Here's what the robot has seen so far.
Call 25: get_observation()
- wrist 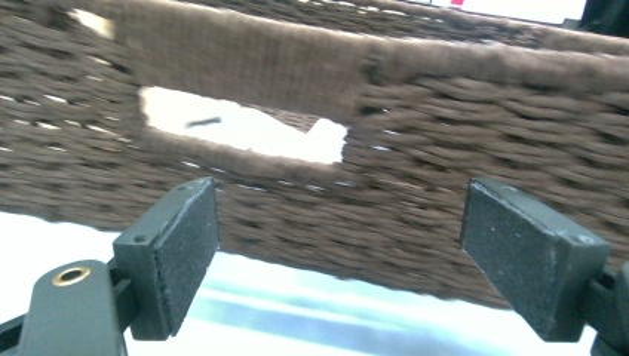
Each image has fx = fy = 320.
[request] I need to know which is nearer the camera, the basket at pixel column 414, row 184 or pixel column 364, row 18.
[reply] the basket at pixel column 414, row 184
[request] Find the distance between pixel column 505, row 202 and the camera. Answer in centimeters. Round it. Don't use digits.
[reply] eight centimetres
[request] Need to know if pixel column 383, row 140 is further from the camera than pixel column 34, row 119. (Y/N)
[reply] N
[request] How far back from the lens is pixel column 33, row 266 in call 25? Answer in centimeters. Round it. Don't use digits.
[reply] fourteen centimetres
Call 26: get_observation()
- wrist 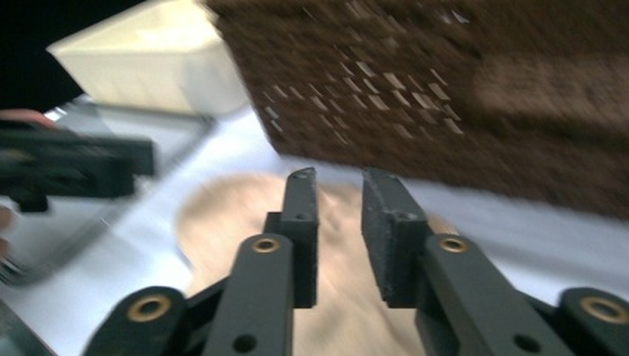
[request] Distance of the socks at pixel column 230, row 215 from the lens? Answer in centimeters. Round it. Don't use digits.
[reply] twenty-one centimetres
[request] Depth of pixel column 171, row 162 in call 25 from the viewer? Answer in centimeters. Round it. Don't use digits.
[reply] fourteen centimetres
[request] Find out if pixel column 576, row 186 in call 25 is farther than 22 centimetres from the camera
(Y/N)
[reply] N
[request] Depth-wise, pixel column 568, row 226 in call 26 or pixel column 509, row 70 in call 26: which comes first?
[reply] pixel column 509, row 70 in call 26
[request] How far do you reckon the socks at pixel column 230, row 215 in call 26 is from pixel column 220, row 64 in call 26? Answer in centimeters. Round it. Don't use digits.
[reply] fifteen centimetres
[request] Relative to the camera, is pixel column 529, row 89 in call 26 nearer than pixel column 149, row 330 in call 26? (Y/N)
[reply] N
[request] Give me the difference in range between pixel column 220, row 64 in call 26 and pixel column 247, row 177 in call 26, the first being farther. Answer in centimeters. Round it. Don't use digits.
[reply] six centimetres
